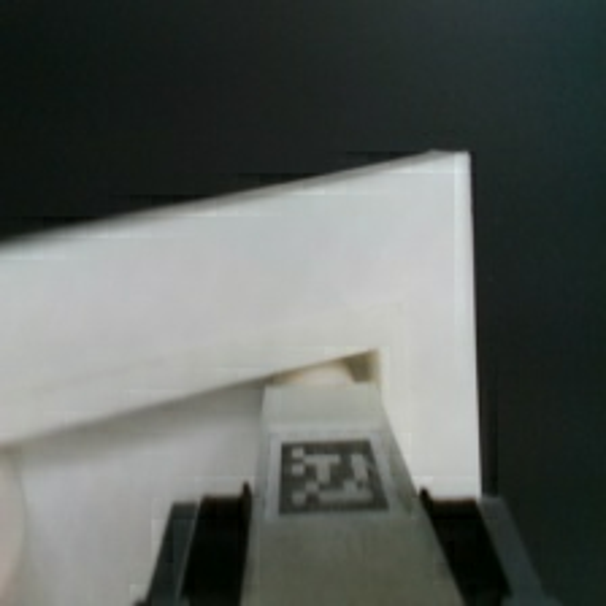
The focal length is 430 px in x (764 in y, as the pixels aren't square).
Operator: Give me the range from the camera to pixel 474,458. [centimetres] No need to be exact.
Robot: 12 cm.
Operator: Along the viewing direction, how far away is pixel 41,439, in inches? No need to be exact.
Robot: 6 in.
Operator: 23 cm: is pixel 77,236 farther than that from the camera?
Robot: No.
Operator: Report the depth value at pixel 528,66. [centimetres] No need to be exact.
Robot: 14 cm.
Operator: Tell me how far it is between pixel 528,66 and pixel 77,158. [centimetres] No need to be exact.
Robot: 14 cm.
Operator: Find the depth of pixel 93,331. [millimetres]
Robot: 112 mm.
